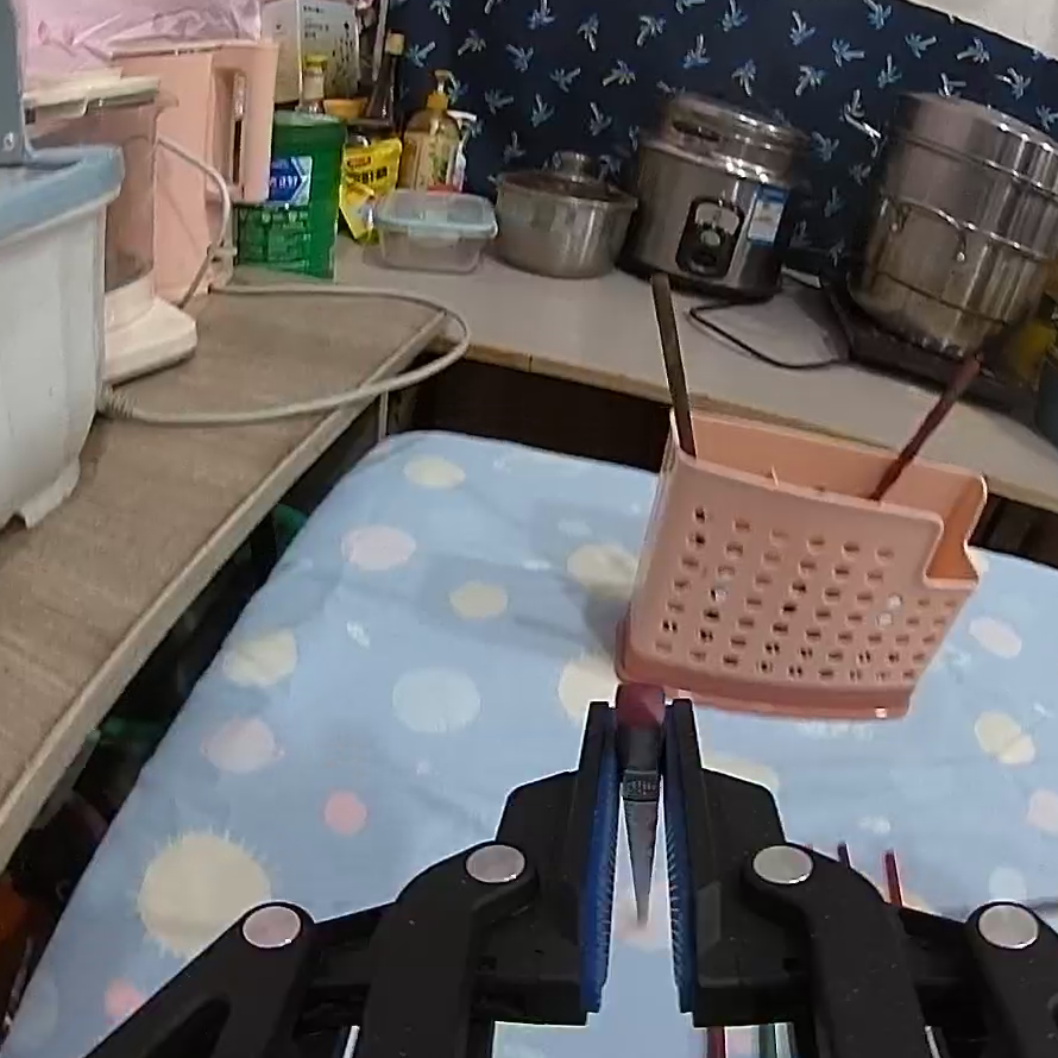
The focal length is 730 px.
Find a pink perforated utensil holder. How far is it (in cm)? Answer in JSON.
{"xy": [786, 593], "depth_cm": 37.0}
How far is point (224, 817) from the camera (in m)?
0.279
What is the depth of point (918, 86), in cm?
97.6
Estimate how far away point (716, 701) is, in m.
0.411
